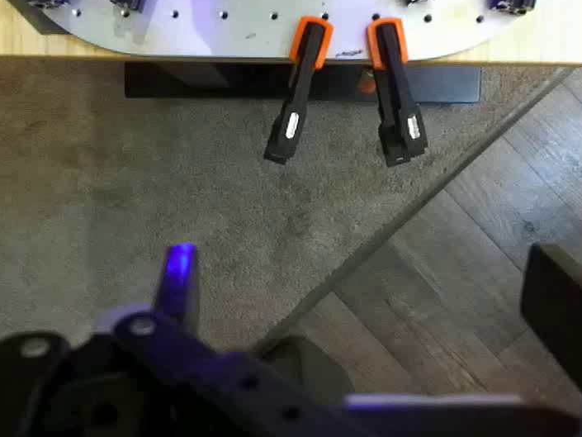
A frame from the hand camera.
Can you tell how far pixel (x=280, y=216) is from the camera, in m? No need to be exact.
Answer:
Approximately 1.25 m
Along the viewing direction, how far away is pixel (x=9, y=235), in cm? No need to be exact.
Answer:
Approximately 126 cm
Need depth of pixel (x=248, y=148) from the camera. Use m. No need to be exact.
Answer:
Approximately 1.24 m
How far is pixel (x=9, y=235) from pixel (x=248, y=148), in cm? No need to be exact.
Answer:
Approximately 54 cm
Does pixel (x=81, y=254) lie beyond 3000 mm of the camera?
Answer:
No
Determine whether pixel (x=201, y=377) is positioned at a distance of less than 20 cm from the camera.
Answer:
Yes
